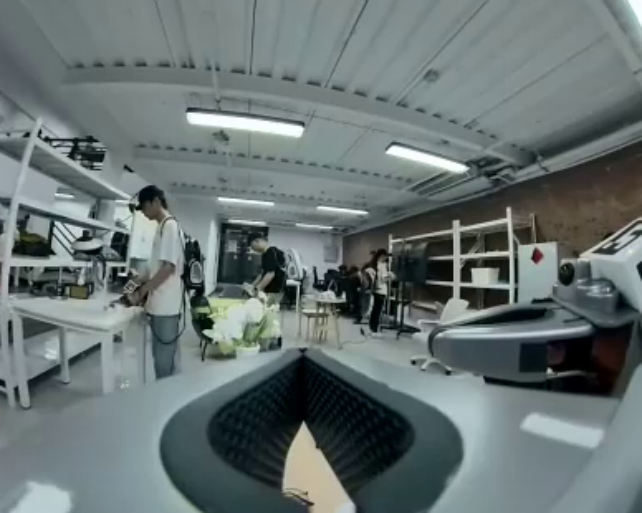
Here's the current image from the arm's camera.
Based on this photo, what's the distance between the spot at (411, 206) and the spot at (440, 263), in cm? 150.6 cm
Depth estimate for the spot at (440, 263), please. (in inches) 173.6 in
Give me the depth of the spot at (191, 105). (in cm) 234.3 cm
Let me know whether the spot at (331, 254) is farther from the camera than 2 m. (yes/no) Yes
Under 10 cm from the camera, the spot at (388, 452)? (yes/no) Yes
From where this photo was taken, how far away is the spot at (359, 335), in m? 4.266 m
